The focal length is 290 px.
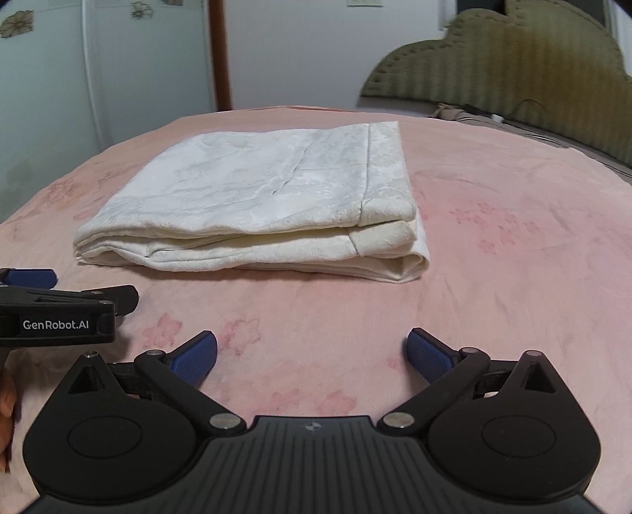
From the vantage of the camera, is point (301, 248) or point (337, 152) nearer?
point (301, 248)

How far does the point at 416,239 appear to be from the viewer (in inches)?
6.31

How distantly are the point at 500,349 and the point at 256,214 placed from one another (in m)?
0.163

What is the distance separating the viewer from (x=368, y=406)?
0.117 meters

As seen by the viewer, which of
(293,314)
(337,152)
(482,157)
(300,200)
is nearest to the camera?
(293,314)

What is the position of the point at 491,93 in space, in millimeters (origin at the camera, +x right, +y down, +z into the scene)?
(811, -800, 1013)

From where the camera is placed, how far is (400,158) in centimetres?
22.9

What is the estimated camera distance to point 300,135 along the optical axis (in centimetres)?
30.2

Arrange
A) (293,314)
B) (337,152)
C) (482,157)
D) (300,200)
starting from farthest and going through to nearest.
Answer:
(482,157) > (337,152) > (300,200) > (293,314)

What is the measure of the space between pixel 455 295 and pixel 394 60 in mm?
1369

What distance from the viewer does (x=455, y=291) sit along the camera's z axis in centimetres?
16.8

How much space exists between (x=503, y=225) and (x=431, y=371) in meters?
0.189

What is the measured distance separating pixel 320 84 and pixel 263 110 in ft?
2.703

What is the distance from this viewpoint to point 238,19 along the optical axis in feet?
3.667

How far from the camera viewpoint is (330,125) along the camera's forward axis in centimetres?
51.5

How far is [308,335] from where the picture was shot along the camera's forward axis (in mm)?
150

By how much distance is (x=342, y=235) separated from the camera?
0.170m

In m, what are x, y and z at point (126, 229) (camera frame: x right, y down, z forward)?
(-0.132, -0.025, 0.173)

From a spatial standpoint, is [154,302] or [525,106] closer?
[154,302]

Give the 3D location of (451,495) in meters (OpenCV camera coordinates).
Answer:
(0.023, 0.039, 0.034)

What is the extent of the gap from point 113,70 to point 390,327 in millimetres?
1201

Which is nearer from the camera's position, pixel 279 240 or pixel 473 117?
pixel 279 240

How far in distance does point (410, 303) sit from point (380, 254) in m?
0.034
